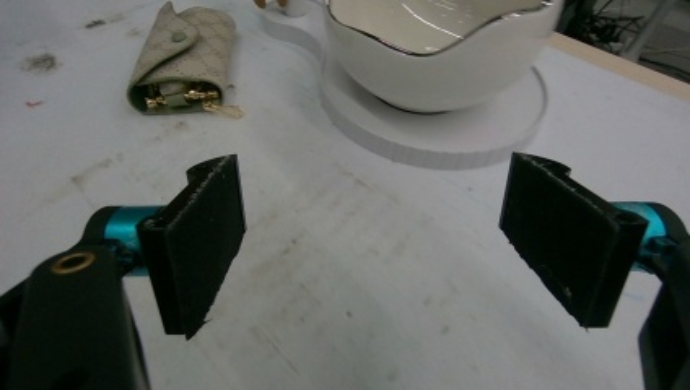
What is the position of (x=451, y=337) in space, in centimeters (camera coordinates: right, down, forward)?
(4.8, 6.4, 15.9)

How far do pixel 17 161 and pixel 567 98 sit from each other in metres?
0.38

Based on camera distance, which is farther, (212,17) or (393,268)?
(212,17)

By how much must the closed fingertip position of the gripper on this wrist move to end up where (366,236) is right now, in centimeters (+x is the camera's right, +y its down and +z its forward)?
(0.3, 1.6, 7.8)

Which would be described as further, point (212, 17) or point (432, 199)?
point (212, 17)

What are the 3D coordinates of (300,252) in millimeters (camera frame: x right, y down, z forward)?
(-23, 30, 183)

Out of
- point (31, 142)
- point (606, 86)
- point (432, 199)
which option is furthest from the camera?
point (606, 86)

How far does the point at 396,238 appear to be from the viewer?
0.19 meters

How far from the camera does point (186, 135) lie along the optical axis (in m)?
0.23

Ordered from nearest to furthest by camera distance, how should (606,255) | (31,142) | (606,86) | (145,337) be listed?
(606,255) < (145,337) < (31,142) < (606,86)

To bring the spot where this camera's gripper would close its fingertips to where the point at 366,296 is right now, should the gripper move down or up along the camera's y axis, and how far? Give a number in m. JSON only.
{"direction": "down", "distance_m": 0.042}

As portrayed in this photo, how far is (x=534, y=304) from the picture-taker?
0.555 ft

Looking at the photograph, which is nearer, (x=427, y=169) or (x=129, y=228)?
(x=129, y=228)

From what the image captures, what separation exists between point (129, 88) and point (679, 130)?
379 mm

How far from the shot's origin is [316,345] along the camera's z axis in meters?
0.15

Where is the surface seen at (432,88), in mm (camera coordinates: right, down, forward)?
(47, -58, 192)

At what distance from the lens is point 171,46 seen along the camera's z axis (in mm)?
245

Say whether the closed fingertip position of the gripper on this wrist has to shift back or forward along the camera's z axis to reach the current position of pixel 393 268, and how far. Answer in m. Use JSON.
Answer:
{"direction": "forward", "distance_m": 0.066}

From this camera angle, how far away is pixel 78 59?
28.8 centimetres

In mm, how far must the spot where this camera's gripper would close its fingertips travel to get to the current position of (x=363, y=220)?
85

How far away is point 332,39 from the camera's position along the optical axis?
21.2cm

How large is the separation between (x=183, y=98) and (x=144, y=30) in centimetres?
13.9

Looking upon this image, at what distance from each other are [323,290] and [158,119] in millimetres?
171

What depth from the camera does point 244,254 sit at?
0.596ft

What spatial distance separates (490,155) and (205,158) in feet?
0.58

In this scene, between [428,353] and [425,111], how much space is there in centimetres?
13.7

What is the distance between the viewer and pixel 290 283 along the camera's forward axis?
0.566 ft
